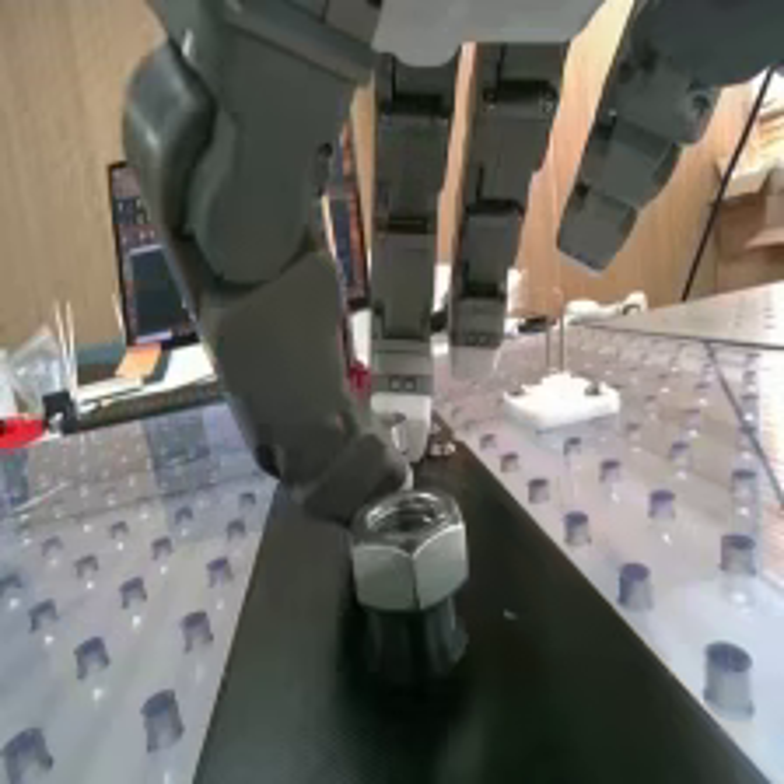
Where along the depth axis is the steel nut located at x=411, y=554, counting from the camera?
Approx. 7 cm.
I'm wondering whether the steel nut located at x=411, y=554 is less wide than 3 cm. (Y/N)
Y.
